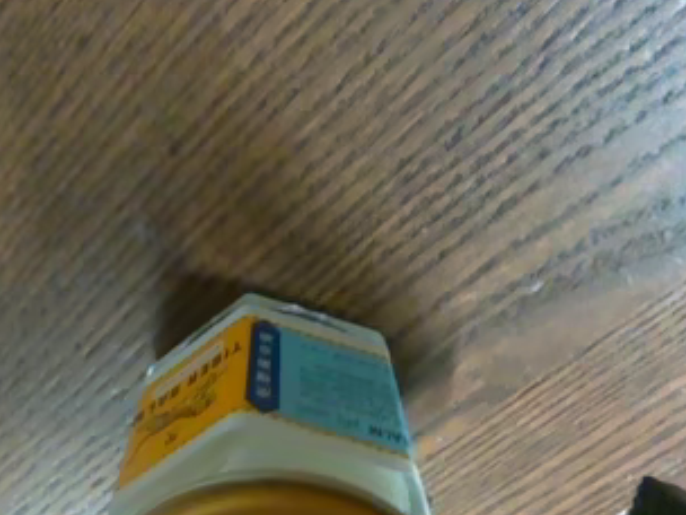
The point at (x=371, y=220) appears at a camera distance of 110 mm.
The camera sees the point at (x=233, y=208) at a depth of 108 mm.
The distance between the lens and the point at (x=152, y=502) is 82 mm.
